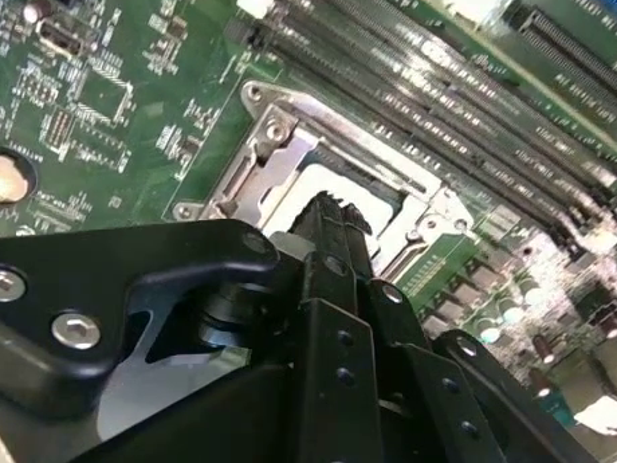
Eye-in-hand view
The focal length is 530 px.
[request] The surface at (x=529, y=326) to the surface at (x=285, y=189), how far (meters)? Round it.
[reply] ~0.13 meters.
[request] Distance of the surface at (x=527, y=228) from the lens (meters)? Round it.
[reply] ~0.21 meters.
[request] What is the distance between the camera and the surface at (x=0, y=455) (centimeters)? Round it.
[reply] ~6 centimeters.
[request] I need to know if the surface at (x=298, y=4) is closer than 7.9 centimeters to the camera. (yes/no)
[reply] No.
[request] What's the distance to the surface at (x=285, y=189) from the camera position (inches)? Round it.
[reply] ~8 inches.
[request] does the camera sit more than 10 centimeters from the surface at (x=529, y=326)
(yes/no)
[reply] Yes.
